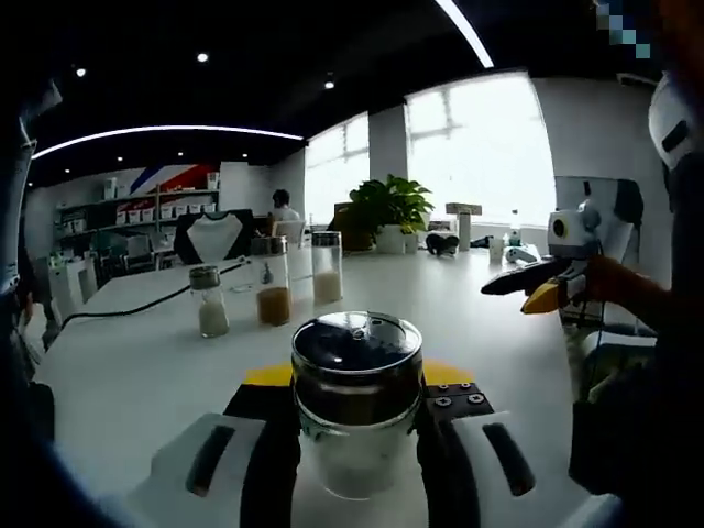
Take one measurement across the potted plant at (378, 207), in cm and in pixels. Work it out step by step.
Real size ≈ 37.9 cm
Endpoints: (350, 195), (423, 227)
Size in pixels = √((423 - 350)² + (227 - 195)²) = 80 px
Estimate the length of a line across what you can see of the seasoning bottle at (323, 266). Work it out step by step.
Real size ≈ 4.8 cm
Endpoints: (313, 267), (340, 266)
Size in pixels = √((340 - 313)² + (267 - 266)²) = 27 px
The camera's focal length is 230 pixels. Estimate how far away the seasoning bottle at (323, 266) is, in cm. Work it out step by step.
Depth = focal length × real size / size in pixels = 230 × 4.8 / 27 = 40.9 cm
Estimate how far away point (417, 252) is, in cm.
108.5
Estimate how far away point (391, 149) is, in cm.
275.0
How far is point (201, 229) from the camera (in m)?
0.990
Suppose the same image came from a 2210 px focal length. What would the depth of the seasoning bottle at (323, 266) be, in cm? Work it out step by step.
Depth = focal length × real size / size in pixels = 2210 × 4.8 / 27 = 392.9 cm
